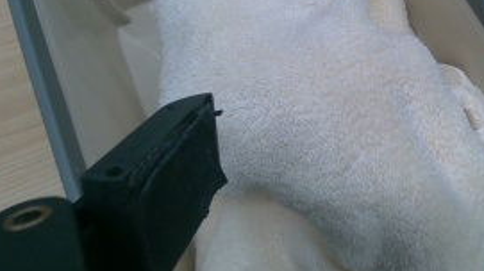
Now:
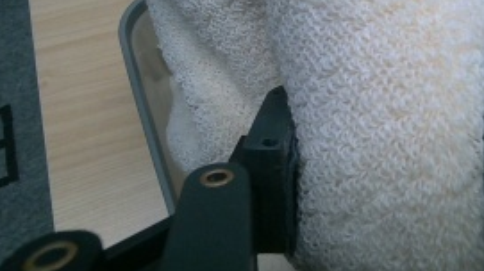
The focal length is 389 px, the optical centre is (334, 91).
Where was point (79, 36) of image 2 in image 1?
out of view
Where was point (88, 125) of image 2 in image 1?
[14, 100]
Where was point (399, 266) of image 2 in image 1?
out of view
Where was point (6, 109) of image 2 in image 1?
out of view
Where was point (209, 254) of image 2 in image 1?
on the gripper
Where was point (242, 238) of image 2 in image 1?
on the gripper
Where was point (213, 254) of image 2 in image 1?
on the gripper
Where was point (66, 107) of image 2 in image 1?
out of view
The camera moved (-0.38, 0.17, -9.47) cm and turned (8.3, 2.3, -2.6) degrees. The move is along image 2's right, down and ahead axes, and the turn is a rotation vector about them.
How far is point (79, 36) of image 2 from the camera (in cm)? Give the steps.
Match in image 1: out of view, so can't triangulate
Estimated depth ≈ 35.9 cm
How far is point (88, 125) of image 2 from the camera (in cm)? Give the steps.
Match in image 1: (14, 100)
Lens distortion: small
Without the rotation = (14, 100) rotated by (-8.3, -2.3, 2.6) degrees = (-18, 143)
Disparity in x = -18 - 88 = -106 px
Pixels from centre = -18 - 334 = -352 px
Depth = (focal length * move right - pixels from centre * move ahead) / disparity = (389 * (-0.38) - (-352) * (-9.47)) / (-106) = (-147.82 - 3333.44) / (-106) = -3481.26 / (-106) = 32.8 cm
